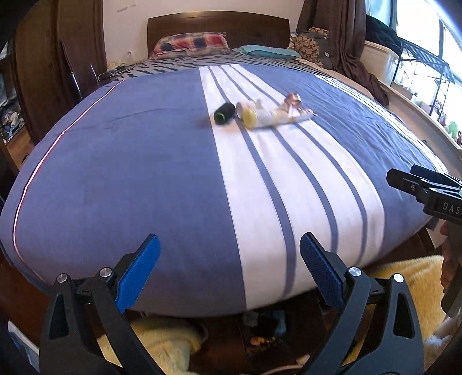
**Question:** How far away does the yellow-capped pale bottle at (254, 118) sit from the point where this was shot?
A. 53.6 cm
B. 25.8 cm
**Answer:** B

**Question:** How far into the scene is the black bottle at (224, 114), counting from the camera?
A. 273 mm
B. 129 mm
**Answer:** A

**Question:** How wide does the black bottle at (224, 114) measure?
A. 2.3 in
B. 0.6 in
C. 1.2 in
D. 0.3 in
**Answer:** C

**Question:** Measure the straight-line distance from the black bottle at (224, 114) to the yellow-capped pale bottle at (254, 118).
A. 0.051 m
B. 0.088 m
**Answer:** A

